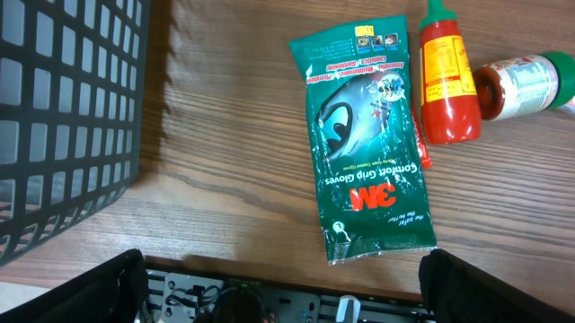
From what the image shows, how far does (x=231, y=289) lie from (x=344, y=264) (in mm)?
151

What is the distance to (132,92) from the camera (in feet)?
1.10

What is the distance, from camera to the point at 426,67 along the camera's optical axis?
338mm

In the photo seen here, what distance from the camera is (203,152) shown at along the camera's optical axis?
0.38 metres

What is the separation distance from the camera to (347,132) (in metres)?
0.36

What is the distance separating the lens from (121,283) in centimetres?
8.2

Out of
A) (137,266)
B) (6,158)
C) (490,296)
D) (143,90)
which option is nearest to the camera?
(490,296)

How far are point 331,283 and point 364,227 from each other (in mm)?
91

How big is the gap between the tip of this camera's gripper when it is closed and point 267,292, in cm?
29.9

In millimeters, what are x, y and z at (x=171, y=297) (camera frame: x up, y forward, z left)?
(-170, 363, 147)

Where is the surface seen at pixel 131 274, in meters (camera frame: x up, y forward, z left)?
(-0.034, 0.087, 0.047)

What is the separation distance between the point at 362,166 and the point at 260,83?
0.17 m

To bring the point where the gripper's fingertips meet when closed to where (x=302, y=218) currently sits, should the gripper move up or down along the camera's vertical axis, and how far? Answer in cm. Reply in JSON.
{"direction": "down", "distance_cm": 4.1}

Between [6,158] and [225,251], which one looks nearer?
[6,158]

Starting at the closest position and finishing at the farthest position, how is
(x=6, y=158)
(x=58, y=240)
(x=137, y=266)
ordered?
(x=137, y=266) → (x=6, y=158) → (x=58, y=240)

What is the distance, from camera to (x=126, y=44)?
30.6cm

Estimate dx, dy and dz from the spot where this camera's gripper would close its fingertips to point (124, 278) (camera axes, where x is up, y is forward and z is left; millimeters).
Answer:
(0, -12, 46)

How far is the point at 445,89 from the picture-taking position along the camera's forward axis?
1.058 ft

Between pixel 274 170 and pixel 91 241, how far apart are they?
10.56 inches

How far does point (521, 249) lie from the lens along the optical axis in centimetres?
38.7

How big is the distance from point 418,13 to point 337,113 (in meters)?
0.17

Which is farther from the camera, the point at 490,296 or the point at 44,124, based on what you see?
the point at 44,124

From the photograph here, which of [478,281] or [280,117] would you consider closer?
[478,281]

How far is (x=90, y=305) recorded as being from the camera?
70 millimetres

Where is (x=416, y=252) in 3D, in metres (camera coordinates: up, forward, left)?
(-0.122, 0.389, -0.171)

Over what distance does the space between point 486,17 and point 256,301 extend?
45.7cm

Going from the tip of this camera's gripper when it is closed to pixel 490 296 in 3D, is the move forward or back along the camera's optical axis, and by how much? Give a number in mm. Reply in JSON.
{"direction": "back", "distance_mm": 28}
